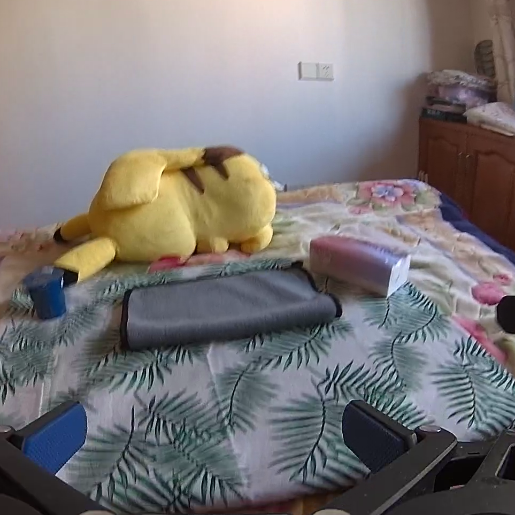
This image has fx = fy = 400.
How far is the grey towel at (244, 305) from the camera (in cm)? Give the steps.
Physical span: about 28.3 cm
Edges: (121, 322), (325, 294)
Apparent span = sqrt((325 - 121)^2 + (322 - 294)^2) = 206 px
Depth = focal length * physical span / apparent span = 400 * 28.3 / 206 = 55.0 cm
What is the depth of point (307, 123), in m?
1.67
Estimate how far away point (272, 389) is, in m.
0.42
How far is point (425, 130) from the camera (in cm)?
167.4
